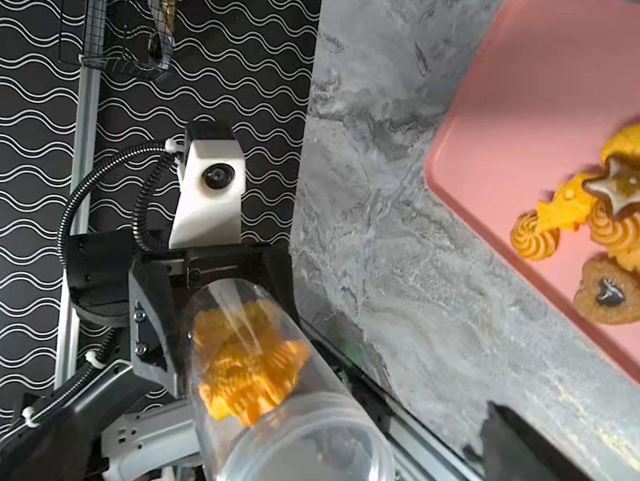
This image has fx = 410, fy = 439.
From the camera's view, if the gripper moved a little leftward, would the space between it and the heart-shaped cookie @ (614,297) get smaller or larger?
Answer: larger
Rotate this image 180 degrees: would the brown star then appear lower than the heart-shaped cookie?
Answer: yes
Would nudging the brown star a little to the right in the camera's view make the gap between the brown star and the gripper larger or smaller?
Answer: larger
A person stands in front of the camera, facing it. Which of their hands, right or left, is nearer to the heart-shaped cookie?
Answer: left
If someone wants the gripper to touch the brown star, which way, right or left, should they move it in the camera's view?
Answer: right
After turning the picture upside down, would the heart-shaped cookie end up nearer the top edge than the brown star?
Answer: yes
